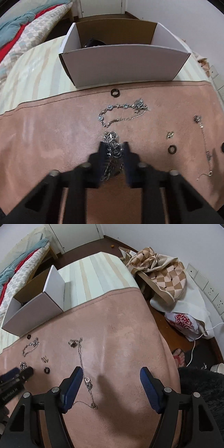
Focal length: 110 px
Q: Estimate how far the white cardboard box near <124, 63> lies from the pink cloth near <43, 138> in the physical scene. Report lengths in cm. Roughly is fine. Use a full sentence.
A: The segment joining the pink cloth near <43, 138> and the white cardboard box near <124, 63> has a length of 15 centimetres.
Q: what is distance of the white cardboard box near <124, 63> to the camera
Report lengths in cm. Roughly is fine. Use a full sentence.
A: The white cardboard box near <124, 63> has a depth from the camera of 13 centimetres.
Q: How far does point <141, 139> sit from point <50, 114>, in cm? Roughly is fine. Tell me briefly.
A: The straight-line distance between point <50, 114> and point <141, 139> is 14 centimetres.
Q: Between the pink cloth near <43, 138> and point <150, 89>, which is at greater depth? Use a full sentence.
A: Depth comparison of the pink cloth near <43, 138> and point <150, 89>: the farther is point <150, 89>.
